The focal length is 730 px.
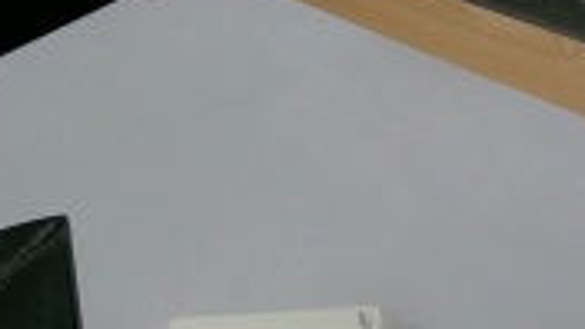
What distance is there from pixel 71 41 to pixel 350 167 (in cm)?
25.7

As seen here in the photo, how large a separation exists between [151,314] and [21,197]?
0.12 meters

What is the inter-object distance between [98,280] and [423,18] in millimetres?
309

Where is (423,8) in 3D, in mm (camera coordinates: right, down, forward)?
(98, -116, 538)

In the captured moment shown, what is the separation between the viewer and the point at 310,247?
34.0 cm

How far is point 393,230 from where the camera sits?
34.0 cm

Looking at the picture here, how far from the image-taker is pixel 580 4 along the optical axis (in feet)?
5.00

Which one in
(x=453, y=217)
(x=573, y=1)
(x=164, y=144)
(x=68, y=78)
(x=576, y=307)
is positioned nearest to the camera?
(x=576, y=307)

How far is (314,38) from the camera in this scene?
1.604 ft

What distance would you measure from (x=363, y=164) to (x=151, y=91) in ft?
0.52

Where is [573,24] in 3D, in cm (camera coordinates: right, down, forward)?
(59.0, -29.3, 149.0)

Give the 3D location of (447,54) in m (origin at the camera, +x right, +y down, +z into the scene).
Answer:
(0.105, -0.074, 0.486)

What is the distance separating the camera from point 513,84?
1.472 feet

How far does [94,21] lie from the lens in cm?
54.8

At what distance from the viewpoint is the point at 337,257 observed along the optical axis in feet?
1.09

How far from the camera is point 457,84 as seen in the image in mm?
425

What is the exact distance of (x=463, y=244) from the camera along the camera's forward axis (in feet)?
1.07

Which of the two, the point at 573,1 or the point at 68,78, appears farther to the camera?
the point at 573,1

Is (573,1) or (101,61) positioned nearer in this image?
(101,61)

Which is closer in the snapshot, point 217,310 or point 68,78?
point 217,310

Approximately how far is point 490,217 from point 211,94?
19.5cm

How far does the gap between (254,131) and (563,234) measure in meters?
0.18

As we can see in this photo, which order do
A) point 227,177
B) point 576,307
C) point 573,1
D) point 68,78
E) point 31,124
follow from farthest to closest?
point 573,1 > point 68,78 > point 31,124 > point 227,177 > point 576,307
